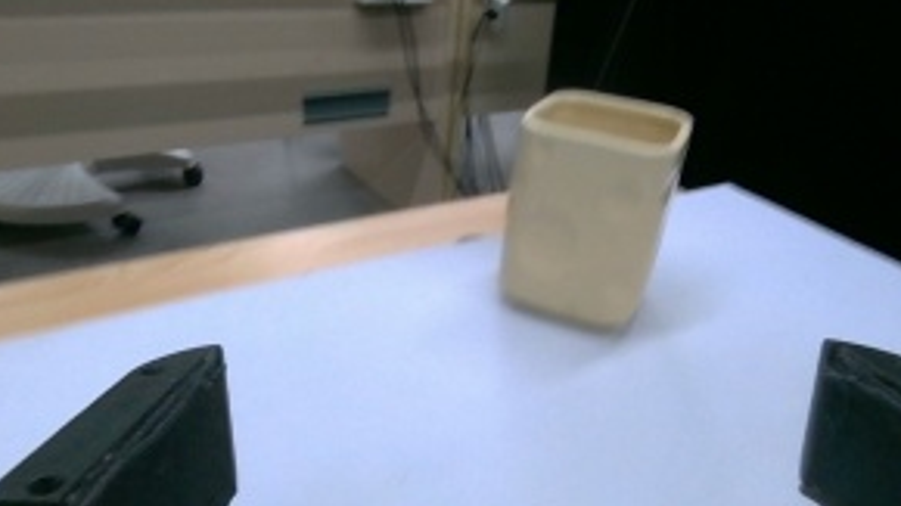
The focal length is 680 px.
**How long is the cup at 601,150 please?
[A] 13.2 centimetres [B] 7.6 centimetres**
A

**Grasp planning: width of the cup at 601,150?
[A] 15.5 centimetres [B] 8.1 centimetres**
B

